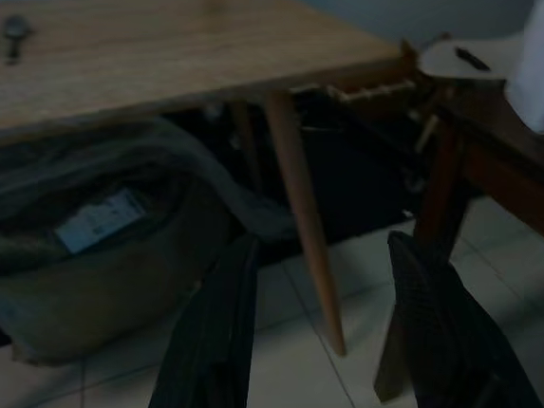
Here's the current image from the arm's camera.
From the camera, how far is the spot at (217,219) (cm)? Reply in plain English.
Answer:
In this image, the depth of the spot at (217,219) is roughly 93.9 centimeters.
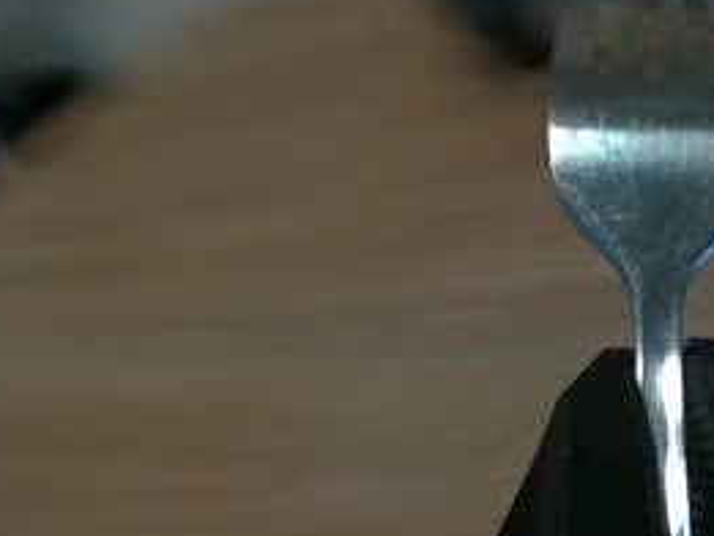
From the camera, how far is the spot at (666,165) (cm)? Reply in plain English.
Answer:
In this image, the depth of the spot at (666,165) is roughly 12.1 centimeters.
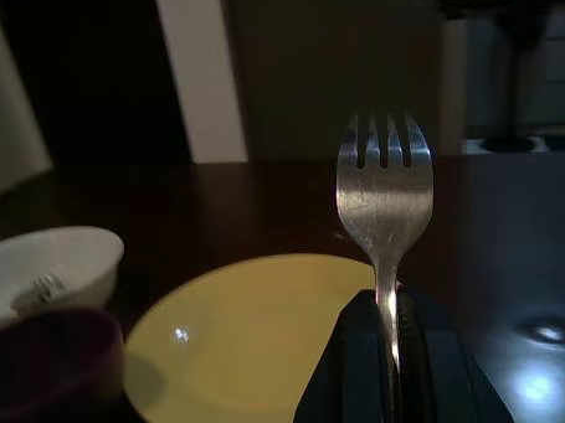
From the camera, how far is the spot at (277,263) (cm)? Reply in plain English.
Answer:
In this image, the depth of the spot at (277,263) is roughly 42.1 centimeters.
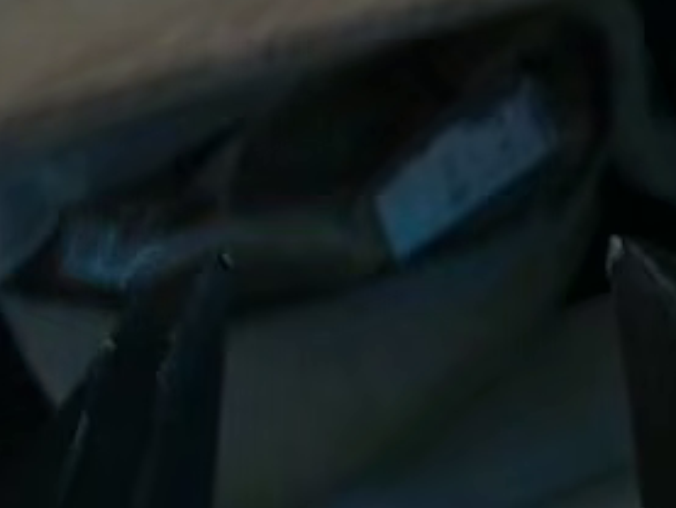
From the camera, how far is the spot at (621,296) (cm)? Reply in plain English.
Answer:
In this image, the depth of the spot at (621,296) is roughly 10.8 centimeters.
